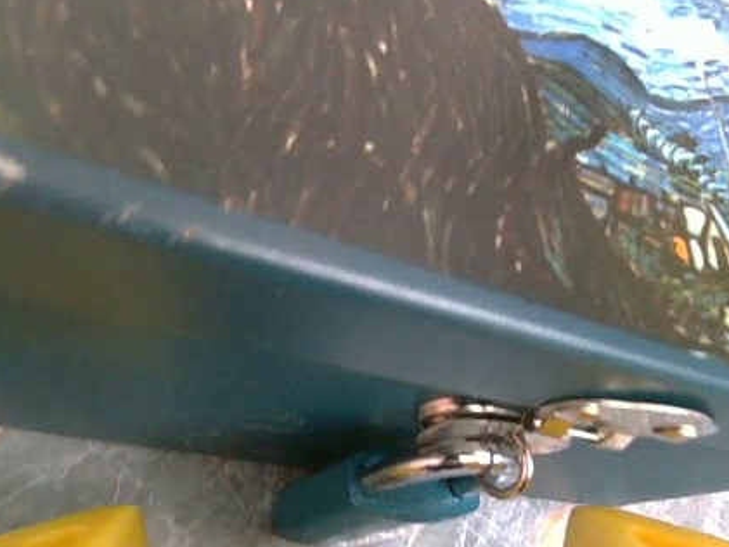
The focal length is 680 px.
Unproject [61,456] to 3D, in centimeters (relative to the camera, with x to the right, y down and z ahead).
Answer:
(-4.5, 2.7, 10.0)

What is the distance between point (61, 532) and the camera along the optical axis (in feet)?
0.261

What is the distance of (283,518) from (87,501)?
0.101 feet

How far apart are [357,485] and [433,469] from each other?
0.012 meters

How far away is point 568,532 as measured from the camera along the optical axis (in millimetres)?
92

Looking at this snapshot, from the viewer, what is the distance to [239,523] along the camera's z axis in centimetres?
11.1

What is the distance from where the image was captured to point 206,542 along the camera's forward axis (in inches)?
4.20

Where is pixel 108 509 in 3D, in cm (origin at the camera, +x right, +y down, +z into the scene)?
(-3.3, 3.0, 8.6)

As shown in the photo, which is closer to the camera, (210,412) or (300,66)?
(300,66)

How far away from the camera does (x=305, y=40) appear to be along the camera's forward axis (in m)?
0.056

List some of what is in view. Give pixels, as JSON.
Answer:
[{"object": "silver hasp", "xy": [615, 423]}]

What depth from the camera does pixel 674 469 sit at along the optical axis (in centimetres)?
12.3

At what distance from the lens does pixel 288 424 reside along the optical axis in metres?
0.095

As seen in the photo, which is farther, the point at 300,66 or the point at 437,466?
the point at 437,466

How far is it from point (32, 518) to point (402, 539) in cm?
6.5

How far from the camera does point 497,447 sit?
85 mm

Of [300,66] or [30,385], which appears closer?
[300,66]

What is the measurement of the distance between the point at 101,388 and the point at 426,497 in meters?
0.045
